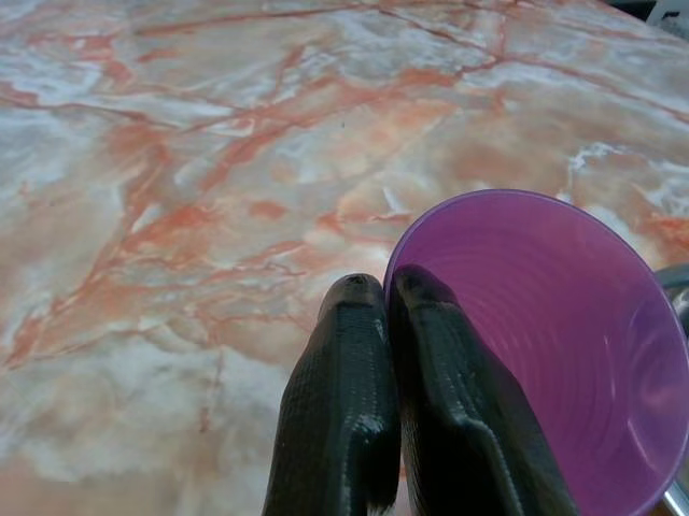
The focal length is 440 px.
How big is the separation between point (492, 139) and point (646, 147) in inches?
5.60

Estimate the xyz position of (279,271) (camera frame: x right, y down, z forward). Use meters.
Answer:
(-0.042, 0.007, 0.270)

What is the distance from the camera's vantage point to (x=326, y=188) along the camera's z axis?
328 millimetres

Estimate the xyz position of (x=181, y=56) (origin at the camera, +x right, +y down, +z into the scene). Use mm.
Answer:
(-181, -223, 476)

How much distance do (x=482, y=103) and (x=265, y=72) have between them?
0.225 m

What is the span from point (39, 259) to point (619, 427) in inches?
12.06

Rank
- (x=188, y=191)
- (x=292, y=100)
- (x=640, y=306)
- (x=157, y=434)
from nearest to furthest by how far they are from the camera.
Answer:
(x=640, y=306)
(x=157, y=434)
(x=188, y=191)
(x=292, y=100)

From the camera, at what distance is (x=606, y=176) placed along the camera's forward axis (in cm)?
36.0

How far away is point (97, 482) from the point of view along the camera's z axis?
0.186 meters

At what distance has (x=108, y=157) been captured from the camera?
1.124 ft

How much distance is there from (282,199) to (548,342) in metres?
0.224

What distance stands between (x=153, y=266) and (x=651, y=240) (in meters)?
0.338

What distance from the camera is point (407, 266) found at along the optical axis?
0.099 m

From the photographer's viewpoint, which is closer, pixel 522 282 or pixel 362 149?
pixel 522 282

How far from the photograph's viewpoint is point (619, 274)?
116 millimetres

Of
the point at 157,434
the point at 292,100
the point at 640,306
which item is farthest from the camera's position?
the point at 292,100

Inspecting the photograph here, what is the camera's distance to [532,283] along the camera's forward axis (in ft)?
0.436

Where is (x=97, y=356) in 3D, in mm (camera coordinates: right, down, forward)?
(-129, 50, 226)

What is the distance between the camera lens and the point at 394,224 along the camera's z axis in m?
0.305

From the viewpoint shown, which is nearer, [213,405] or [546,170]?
[213,405]

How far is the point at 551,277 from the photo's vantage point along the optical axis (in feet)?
0.425

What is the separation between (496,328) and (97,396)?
0.188 metres

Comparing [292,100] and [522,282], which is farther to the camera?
[292,100]
